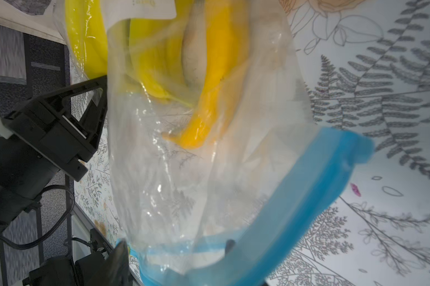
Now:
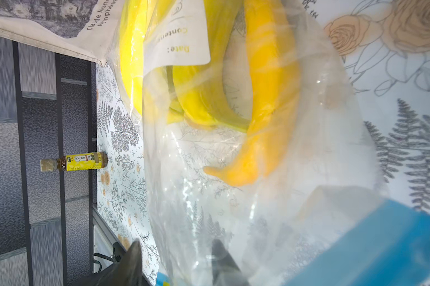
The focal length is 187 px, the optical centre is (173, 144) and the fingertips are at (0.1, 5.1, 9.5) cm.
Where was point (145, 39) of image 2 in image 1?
out of view
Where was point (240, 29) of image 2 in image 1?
[199, 1]
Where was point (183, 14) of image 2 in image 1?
out of view
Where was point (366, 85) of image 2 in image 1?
[297, 45]
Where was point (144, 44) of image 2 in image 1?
out of view
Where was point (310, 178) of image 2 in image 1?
[255, 136]
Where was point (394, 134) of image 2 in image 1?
[319, 87]
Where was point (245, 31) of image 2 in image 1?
[203, 1]
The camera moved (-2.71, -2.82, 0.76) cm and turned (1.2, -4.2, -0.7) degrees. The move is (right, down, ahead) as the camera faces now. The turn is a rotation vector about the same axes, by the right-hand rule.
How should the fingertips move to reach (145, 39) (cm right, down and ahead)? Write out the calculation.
In image 1: out of view, so can't triangulate
Depth by eye ≈ 16.8 cm
Right of the camera ≈ -2.5 cm
Down from the camera ≈ -8.9 cm
From the fingertips = (right, down, depth) - fingertips = (-2.5, -8.9, 16.8) - (0.1, 5.1, 9.5) = (-2.6, -14.0, 7.3) cm
Would closing now pinch that exact spot? no
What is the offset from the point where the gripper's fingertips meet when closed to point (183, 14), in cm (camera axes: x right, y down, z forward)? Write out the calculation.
In image 1: out of view, so can't triangulate
Depth by eye ≈ 13.8 cm
Right of the camera ≈ 0.7 cm
Down from the camera ≈ -9.0 cm
From the fingertips = (right, down, depth) - fingertips = (0.7, -9.0, 13.8) - (0.1, 5.1, 9.5) = (0.6, -14.1, 4.3) cm
Would closing now pinch that exact spot? no
